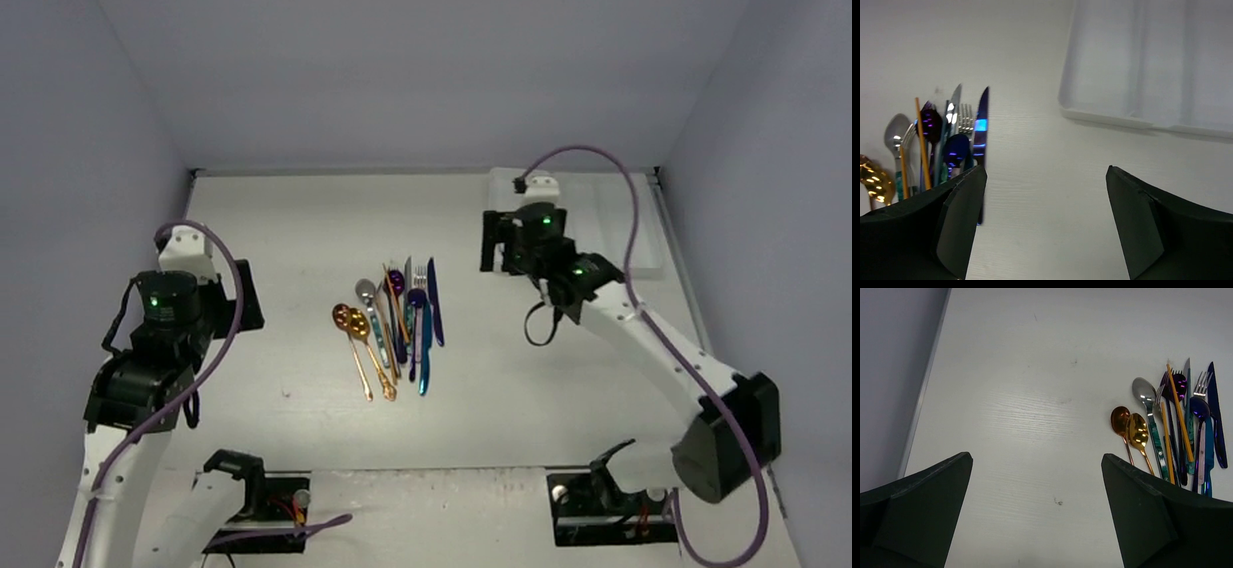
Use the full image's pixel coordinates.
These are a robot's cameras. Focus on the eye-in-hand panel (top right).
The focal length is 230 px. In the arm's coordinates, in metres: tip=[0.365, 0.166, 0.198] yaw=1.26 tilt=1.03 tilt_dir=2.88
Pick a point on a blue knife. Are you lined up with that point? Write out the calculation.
Blue knife: at (981, 128)
Going straight down, the gripper lands at: (1057, 175)
Offset right in the picture ≈ -0.118 m
Offset up in the picture ≈ 0.073 m
Picture right, in the arm's axes = (cos(yaw), sin(yaw)) = (cos(1.26), sin(1.26)) = (0.306, 0.952)
Picture up, in the arm's axes = (-sin(yaw), cos(yaw)) = (-0.952, 0.306)
Move = offset right × picture right + offset up × picture up = -0.118 × (0.306, 0.952) + 0.073 × (-0.952, 0.306) = (-0.106, -0.090) m
Target = tip + move = (0.365, 0.166) + (-0.106, -0.090) = (0.259, 0.076) m
Distance to move = √((-0.106)² + (-0.090)²) = 0.139 m
Lined up (within 0.02 m)? 0.139 ≥ 0.02, so no
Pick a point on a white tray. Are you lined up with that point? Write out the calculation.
White tray: at (1152, 58)
Going straight down, the gripper lands at: (1057, 175)
Offset right in the picture ≈ 0.150 m
Offset up in the picture ≈ 0.177 m
Picture right, in the arm's axes = (cos(yaw), sin(yaw)) = (cos(1.26), sin(1.26)) = (0.306, 0.952)
Picture up, in the arm's axes = (-sin(yaw), cos(yaw)) = (-0.952, 0.306)
Move = offset right × picture right + offset up × picture up = 0.150 × (0.306, 0.952) + 0.177 × (-0.952, 0.306) = (-0.123, 0.197) m
Target = tip + move = (0.365, 0.166) + (-0.123, 0.197) = (0.242, 0.363) m
Distance to move = √((-0.123)² + 0.197²) = 0.232 m
Lined up (within 0.02 m)? 0.232 ≥ 0.02, so no
